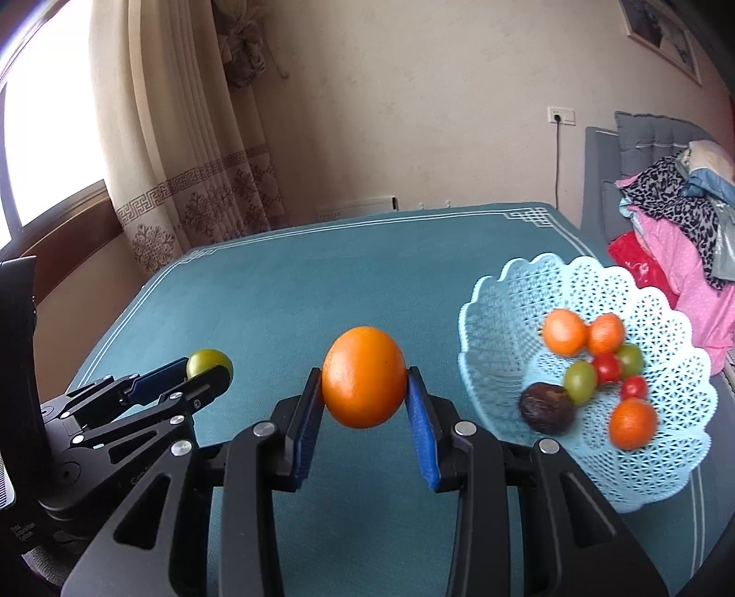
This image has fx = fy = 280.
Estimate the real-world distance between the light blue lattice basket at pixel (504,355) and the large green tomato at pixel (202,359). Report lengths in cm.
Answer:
21.3 cm.
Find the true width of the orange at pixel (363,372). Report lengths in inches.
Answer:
1.4 in.
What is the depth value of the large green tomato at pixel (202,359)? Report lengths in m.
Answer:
0.163 m.
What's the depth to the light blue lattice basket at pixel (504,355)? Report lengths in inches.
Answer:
7.5 in.
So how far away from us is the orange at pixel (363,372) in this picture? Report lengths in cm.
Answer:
10.6 cm.
